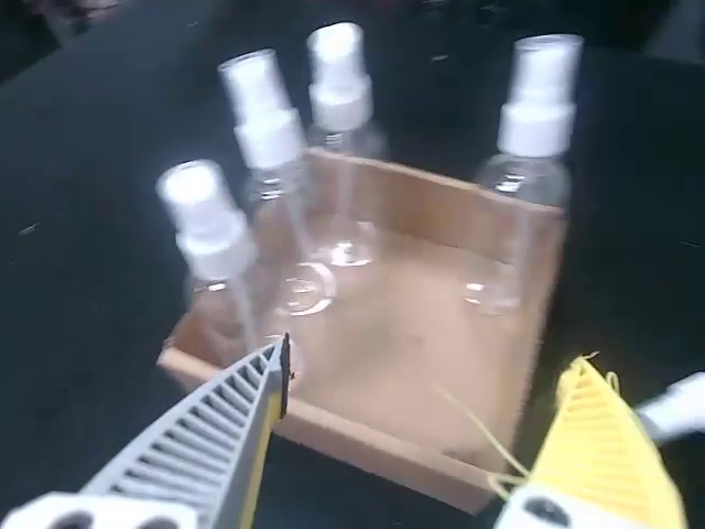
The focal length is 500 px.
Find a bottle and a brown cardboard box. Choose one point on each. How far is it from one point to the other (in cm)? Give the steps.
Bottle: pixel (527, 171), depth ≈ 24.0 cm
Brown cardboard box: pixel (400, 333), depth ≈ 30.7 cm
Difference in the image plane ≈ 10.2 cm
Depth difference = 30.7 − 24.0 = 6.7 cm
Straight-line distance = √(difference in the image plane² + depth difference²) = √(10.2² + 6.7²) = 12.2 cm
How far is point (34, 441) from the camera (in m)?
0.295
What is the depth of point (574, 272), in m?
0.328
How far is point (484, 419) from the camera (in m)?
0.274
